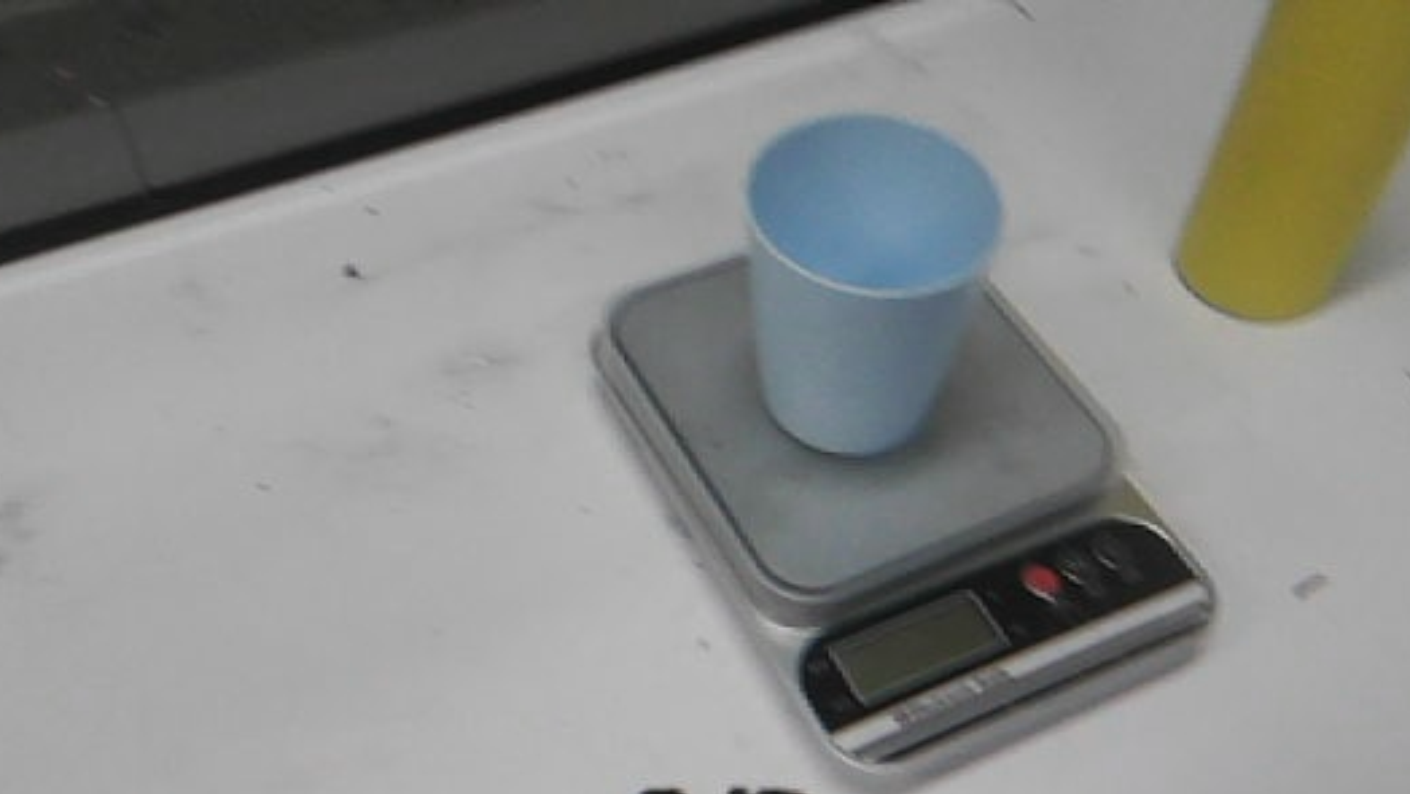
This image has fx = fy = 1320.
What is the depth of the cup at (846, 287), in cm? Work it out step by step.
Actual size: about 10.1 cm
Edges: (796, 438), (902, 121)
Size in the image = sqrt((902 - 796)^2 + (438 - 121)^2) = 334 px
Depth = focal length * actual size / size in the image = 1320 * 10.1 / 334 = 39.9 cm
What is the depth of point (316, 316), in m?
0.509
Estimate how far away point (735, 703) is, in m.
0.422
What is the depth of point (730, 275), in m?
0.477
